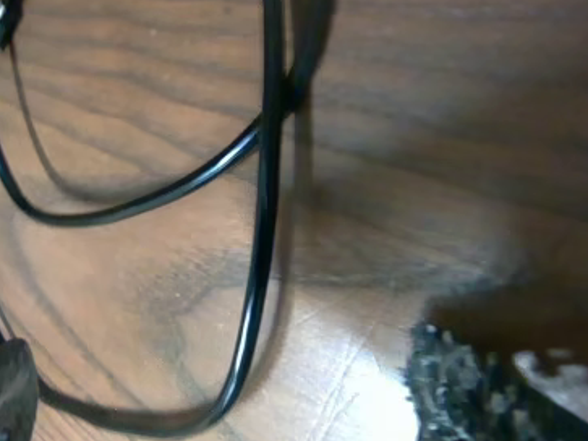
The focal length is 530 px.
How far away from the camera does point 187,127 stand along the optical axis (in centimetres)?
12.8

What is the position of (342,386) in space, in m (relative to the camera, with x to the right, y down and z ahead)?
(0.010, 0.035, 0.114)

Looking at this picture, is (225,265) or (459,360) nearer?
(459,360)

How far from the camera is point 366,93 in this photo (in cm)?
10.0

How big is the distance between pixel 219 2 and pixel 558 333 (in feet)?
0.301

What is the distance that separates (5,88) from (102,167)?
0.215ft

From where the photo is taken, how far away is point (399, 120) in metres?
0.097

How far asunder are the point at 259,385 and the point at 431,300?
0.164 ft

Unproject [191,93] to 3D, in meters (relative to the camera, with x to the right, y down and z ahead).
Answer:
(-0.025, -0.031, 0.125)

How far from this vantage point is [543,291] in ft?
0.292

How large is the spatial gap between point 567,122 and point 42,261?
168mm

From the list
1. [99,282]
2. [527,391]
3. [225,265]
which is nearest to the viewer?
[527,391]

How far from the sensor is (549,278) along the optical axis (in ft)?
0.289

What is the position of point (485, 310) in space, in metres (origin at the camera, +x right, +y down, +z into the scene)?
(0.031, 0.015, 0.095)

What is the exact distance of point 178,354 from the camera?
0.144 metres

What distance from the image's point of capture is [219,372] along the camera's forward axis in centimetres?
13.6

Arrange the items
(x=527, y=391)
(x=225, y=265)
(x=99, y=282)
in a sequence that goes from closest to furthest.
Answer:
(x=527, y=391) → (x=225, y=265) → (x=99, y=282)

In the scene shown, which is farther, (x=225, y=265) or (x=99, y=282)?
(x=99, y=282)

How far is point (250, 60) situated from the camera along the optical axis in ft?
0.372

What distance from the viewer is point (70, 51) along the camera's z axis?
152 mm

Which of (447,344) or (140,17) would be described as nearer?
(447,344)

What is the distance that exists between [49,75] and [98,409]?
11.4cm

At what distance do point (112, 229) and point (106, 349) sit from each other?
1.65 inches
